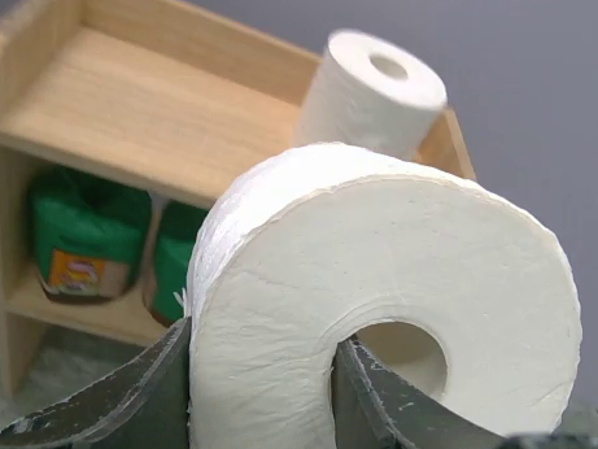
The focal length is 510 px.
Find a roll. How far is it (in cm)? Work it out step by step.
Pixel: (376, 99)
Opposite edges: (312, 83), (428, 129)
Apparent size = sqrt((428 - 312)^2 + (129 - 83)^2) = 125 px
True size: about 10.3 cm
Depth = focal length * true size / apparent size = 510 * 10.3 / 125 = 42.0 cm
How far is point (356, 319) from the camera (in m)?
0.124
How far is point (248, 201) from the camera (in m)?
0.133
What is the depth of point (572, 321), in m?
0.134
